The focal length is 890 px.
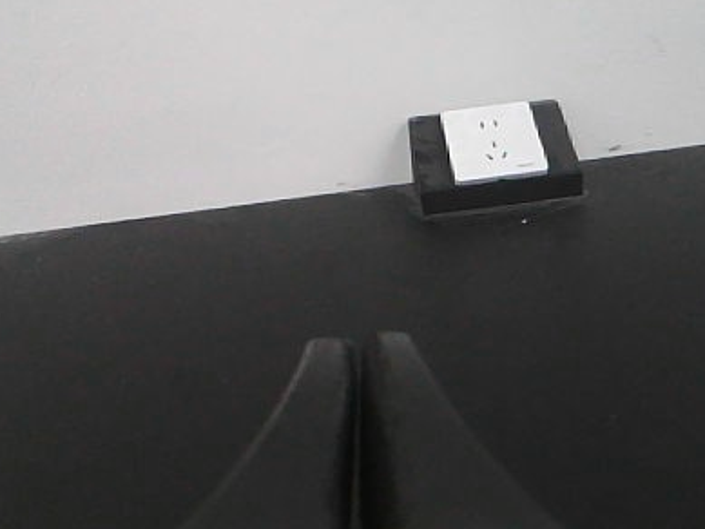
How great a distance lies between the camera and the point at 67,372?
0.62m

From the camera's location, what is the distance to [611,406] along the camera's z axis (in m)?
0.51

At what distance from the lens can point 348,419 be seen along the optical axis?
3.87 inches

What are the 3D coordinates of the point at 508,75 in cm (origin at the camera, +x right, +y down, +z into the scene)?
(15.0, -18.1, 84.8)

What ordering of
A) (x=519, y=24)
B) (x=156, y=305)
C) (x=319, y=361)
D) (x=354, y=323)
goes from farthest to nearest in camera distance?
(x=519, y=24) > (x=156, y=305) > (x=354, y=323) > (x=319, y=361)

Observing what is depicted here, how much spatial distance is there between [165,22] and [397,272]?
32.4 centimetres

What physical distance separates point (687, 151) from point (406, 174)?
0.898 ft

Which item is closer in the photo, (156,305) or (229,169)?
(156,305)

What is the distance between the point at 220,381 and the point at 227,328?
0.07 metres

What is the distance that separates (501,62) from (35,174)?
45.9 centimetres

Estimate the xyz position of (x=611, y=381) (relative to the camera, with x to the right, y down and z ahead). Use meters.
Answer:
(0.151, 0.068, 0.536)

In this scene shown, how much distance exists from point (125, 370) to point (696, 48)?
1.968 feet

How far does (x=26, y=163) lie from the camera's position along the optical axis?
857 millimetres

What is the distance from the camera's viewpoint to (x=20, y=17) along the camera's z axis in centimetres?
79.3

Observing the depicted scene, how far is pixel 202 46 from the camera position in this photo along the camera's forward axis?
81.7 cm

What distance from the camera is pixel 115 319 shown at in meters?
0.68

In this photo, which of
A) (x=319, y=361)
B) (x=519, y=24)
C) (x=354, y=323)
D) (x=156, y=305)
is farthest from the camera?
(x=519, y=24)

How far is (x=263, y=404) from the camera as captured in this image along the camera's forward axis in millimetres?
559

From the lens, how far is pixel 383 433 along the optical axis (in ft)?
0.32

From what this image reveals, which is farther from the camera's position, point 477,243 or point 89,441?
point 477,243

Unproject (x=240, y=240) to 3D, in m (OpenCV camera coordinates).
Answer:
(-0.099, -0.022, 0.798)

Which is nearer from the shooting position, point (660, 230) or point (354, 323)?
point (354, 323)

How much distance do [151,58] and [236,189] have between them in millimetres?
151
